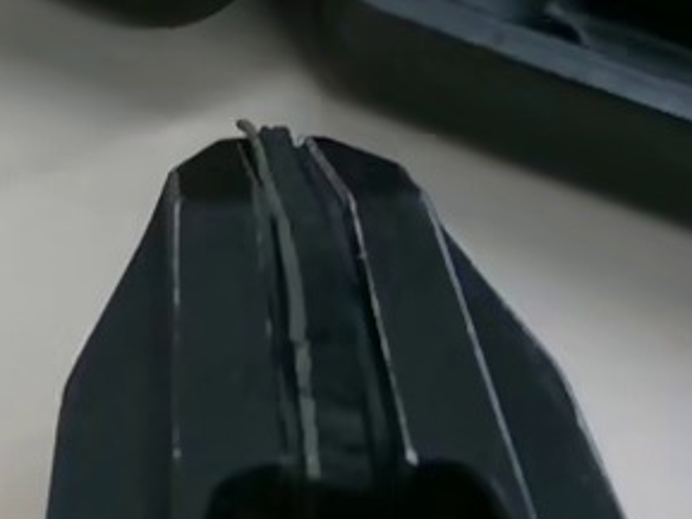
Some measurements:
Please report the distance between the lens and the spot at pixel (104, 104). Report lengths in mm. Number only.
140

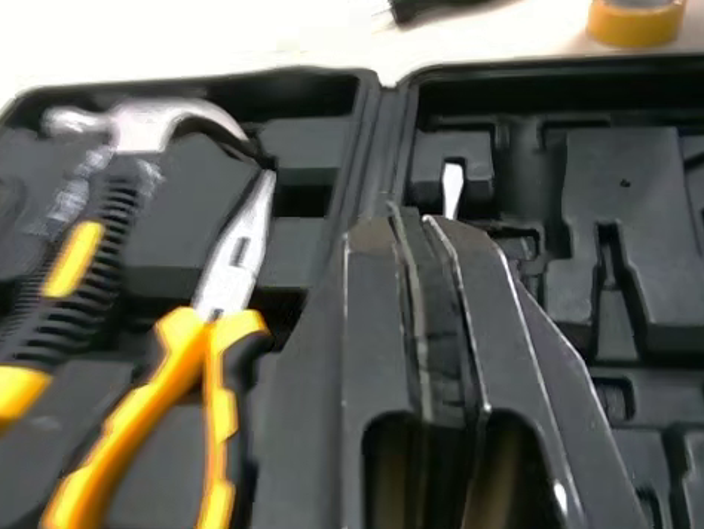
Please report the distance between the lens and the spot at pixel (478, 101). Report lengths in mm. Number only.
244

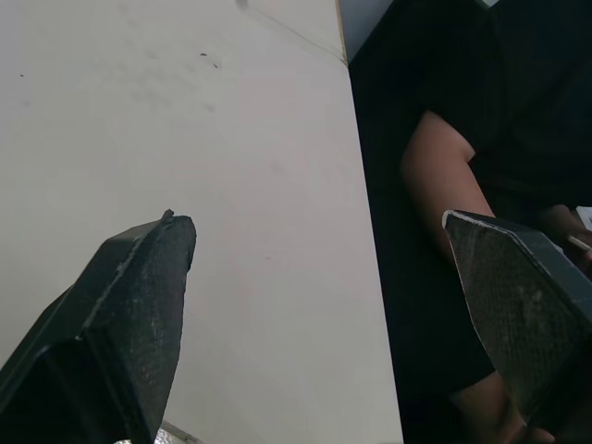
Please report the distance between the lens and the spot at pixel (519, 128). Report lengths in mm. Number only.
556

